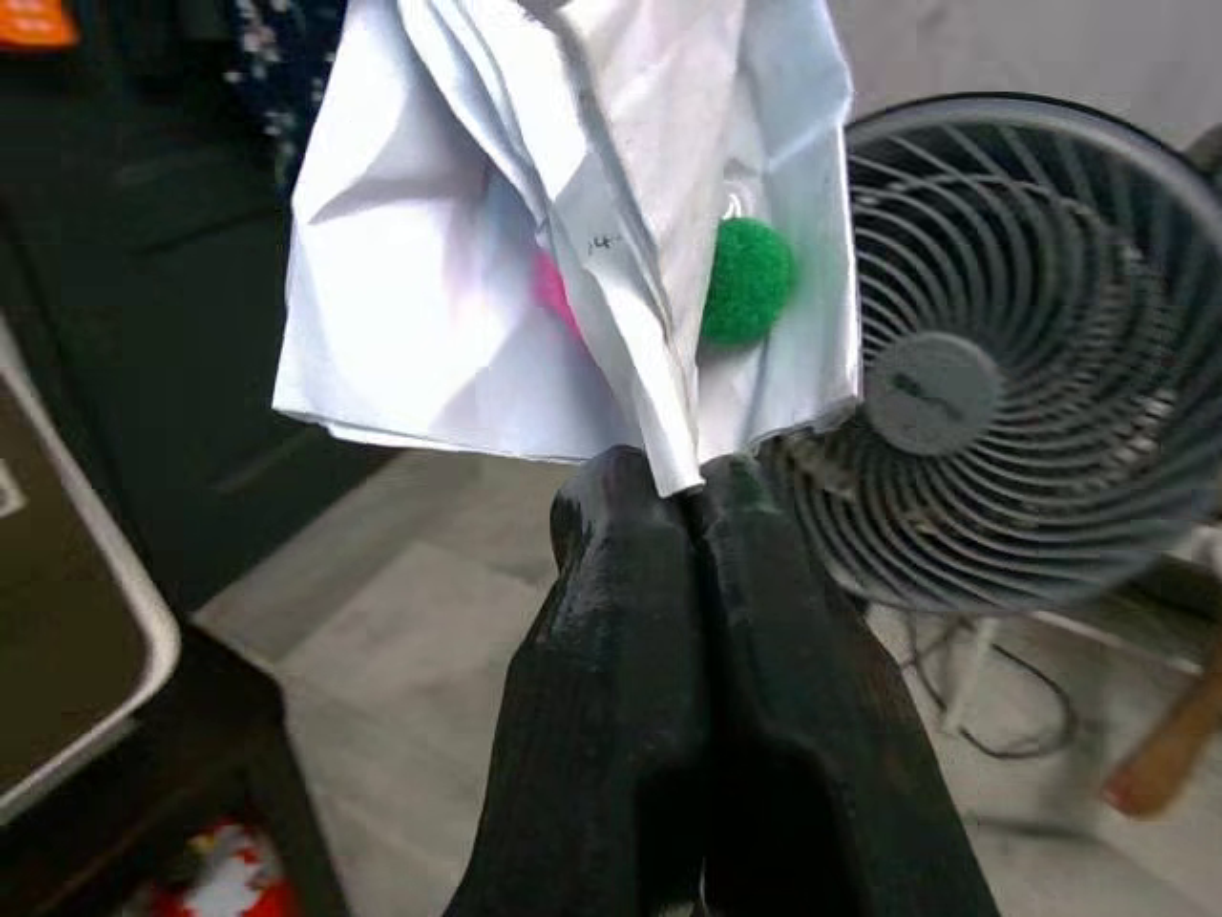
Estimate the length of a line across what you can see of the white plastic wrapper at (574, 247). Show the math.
Actual size ≈ 8.5 cm
Opposite edges: (293, 247), (850, 247)
Apparent size = 850 − 293 = 557 px
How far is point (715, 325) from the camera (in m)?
0.12
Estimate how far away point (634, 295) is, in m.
0.10
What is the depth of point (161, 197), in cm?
87.6
